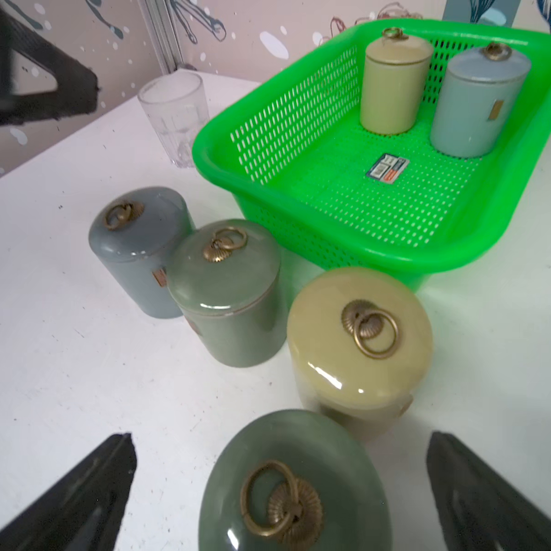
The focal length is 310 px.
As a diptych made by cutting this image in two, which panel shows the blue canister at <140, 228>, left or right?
left

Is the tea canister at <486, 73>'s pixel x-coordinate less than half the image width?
no

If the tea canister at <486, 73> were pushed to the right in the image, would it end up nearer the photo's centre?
no

